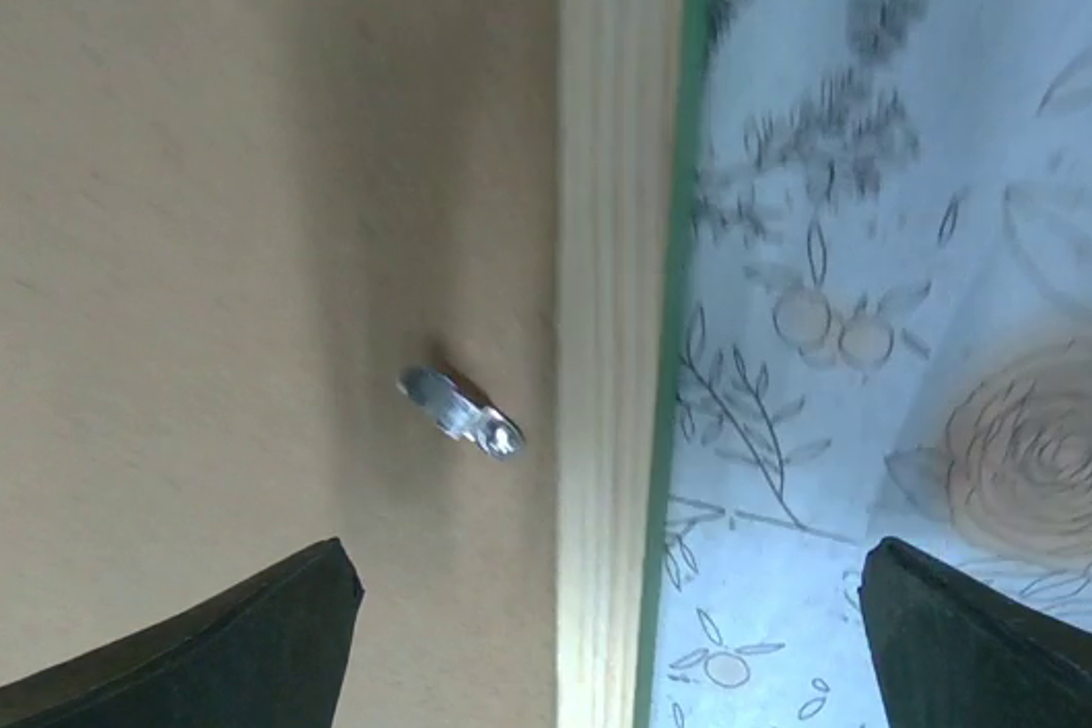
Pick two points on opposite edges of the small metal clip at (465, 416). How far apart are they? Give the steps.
Physical size ~ 2.3 cm
Edge pixels: (400, 376), (517, 449)
Size in pixels = sqrt((517 - 400)**2 + (449 - 376)**2) = 138 px
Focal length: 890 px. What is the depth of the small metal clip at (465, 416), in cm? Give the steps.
Depth = focal length * physical size / size in pixels = 890 * 2.3 / 138 = 14.8 cm
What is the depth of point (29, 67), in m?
0.138
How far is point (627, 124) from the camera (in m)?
0.121
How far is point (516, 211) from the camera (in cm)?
13.2
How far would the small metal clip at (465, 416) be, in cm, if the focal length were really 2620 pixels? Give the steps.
Depth = focal length * physical size / size in pixels = 2620 * 2.3 / 138 = 43.7 cm
